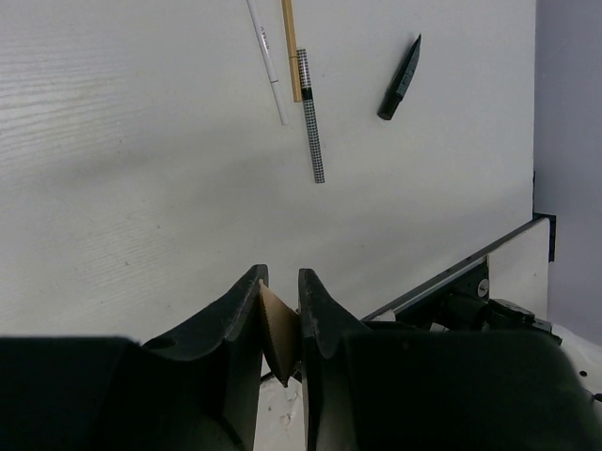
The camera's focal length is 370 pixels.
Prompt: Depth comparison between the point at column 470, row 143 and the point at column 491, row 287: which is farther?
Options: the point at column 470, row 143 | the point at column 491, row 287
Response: the point at column 491, row 287

